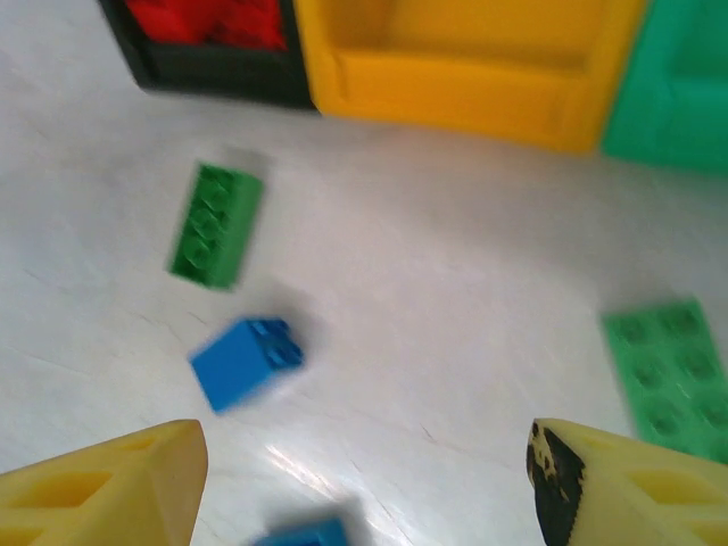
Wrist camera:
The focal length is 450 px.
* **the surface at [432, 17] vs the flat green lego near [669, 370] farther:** surface at [432, 17]
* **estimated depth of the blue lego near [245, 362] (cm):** 20.9
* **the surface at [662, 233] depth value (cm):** 18.0
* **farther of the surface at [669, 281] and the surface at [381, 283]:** surface at [381, 283]
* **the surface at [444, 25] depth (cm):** 21.9
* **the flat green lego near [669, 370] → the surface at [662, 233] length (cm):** 5.7
